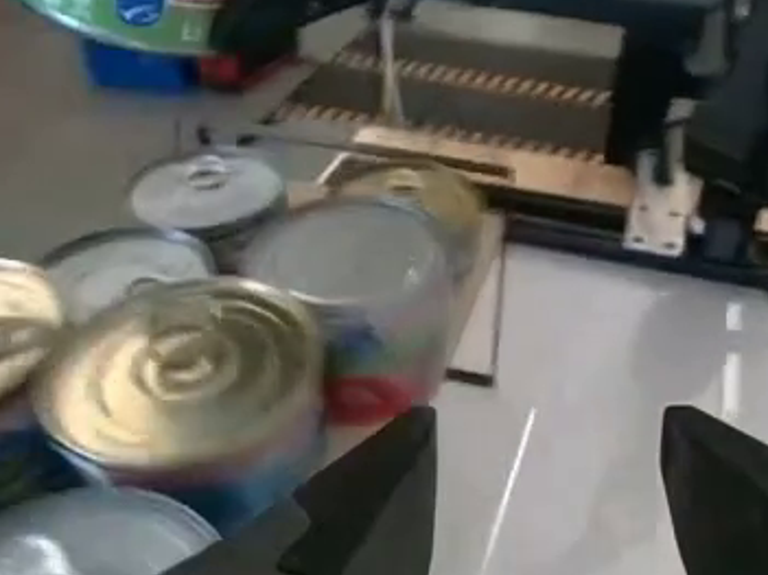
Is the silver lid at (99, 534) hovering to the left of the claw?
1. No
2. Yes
2
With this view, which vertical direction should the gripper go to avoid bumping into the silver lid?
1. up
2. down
1
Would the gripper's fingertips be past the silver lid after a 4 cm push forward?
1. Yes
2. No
2
